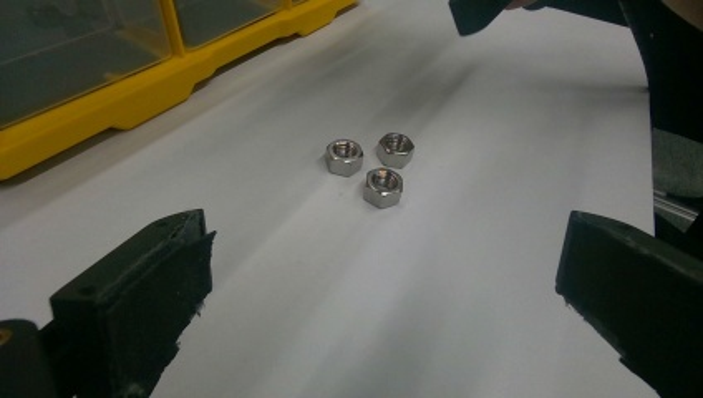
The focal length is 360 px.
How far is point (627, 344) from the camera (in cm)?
6.6
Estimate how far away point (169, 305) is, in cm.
7.4
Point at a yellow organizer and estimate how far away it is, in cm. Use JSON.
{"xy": [106, 60], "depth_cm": 21.4}
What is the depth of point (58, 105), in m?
0.200
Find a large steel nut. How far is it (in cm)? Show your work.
Location: (397, 146)
Edge pixels: (380, 144), (412, 157)
Apparent size = √((412 - 380)² + (157 - 144)²) = 35 px
Actual size ≈ 2.2 cm
Distance = focal length · actual size / apparent size = 360 · 2.2 / 35 = 22.6 cm
